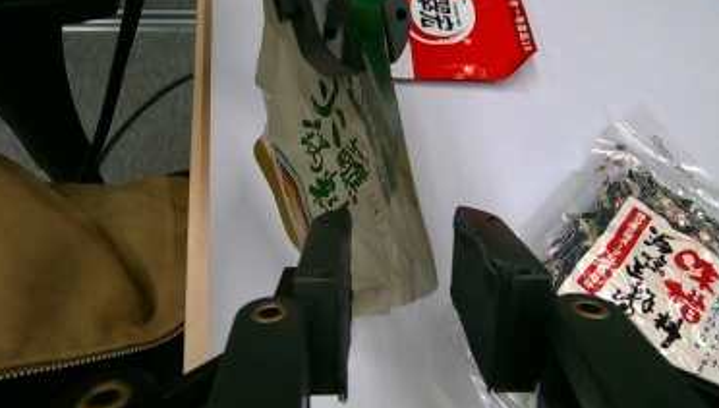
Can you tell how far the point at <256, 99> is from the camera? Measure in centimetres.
30.8
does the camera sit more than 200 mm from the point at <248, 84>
Yes.
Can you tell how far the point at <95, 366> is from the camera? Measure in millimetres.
241
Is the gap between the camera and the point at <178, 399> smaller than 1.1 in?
No.
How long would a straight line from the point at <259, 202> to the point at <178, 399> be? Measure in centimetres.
21.6
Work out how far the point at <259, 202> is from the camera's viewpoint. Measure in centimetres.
27.2
